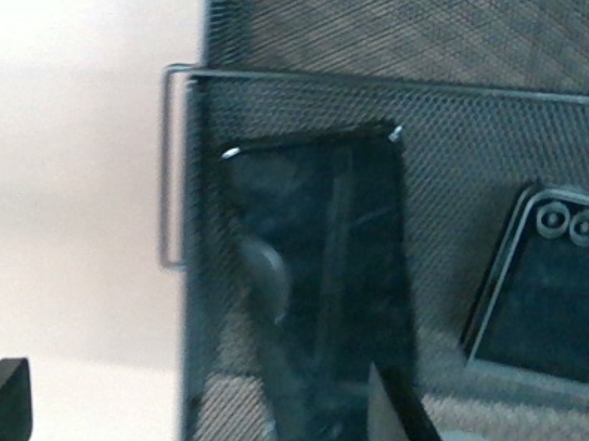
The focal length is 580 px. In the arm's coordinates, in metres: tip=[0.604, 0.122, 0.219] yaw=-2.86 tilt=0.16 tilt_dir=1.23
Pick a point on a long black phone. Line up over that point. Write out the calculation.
Long black phone: pixel (323, 284)
Going straight down, the gripper lands at: (235, 255)
Offset right in the image ≈ 0.037 m
Offset up in the image ≈ -0.011 m
Image right, in the arm's axes = (cos(yaw), sin(yaw)) = (cos(-2.86), sin(-2.86)) = (-0.961, -0.278)
Image up, in the arm's axes = (-sin(yaw), cos(yaw)) = (0.278, -0.961)
Move = offset right × image right + offset up × image up = 0.037 × (-0.961, -0.278) + (-0.011) × (0.278, -0.961) = (-0.039, 0.000) m
New position = tip + move = (0.604, 0.122) + (-0.039, 0.000) = (0.565, 0.122) m
Length of the move = √((-0.039)² + 0.000²) = 0.039 m
Lined up to begin with (within 0.02 m)? 0.039 ≥ 0.02, so no
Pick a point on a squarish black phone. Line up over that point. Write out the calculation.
Squarish black phone: pixel (583, 290)
Going straight down, the gripper lands at: (235, 255)
Offset right in the image ≈ 0.141 m
Offset up in the image ≈ -0.008 m
Image right, in the arm's axes = (cos(yaw), sin(yaw)) = (cos(-2.86), sin(-2.86)) = (-0.961, -0.278)
Image up, in the arm's axes = (-sin(yaw), cos(yaw)) = (0.278, -0.961)
Move = offset right × image right + offset up × image up = 0.141 × (-0.961, -0.278) + (-0.008) × (0.278, -0.961) = (-0.138, -0.032) m
New position = tip + move = (0.604, 0.122) + (-0.138, -0.032) = (0.466, 0.090) m
Length of the move = √((-0.138)² + (-0.032)²) = 0.142 m
Lined up to begin with (within 0.02 m)? 0.142 ≥ 0.02, so no
